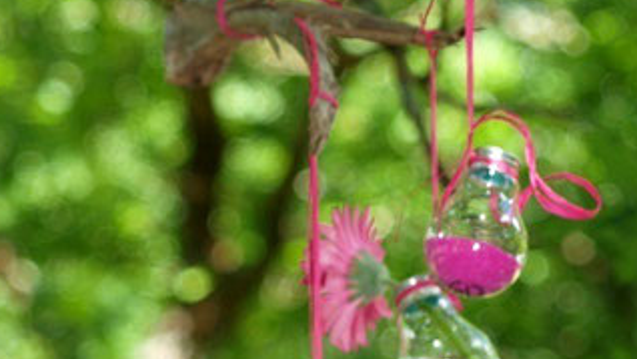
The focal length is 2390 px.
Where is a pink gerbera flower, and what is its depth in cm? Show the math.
Position in the image: (351, 277)
Edges: (349, 207), (351, 349)
Size in pixels = √((351 − 349)² + (349 − 207)²) = 142 px
True size ≈ 8.5 cm
Distance = focal length × true size / size in pixels = 2390 × 8.5 / 142 = 143.1 cm
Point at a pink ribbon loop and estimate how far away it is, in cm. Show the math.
Position in the image: (533, 175)
Edges: (469, 137), (597, 213)
Size in pixels = √((597 − 469)² + (213 − 137)²) = 149 px
True size ≈ 8.5 cm
Distance = focal length × true size / size in pixels = 2390 × 8.5 / 149 = 136.3 cm
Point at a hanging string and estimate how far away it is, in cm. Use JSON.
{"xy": [315, 277], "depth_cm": 137.8}
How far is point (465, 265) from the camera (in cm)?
133.6
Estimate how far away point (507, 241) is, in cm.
133.9
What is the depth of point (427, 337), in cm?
135.0
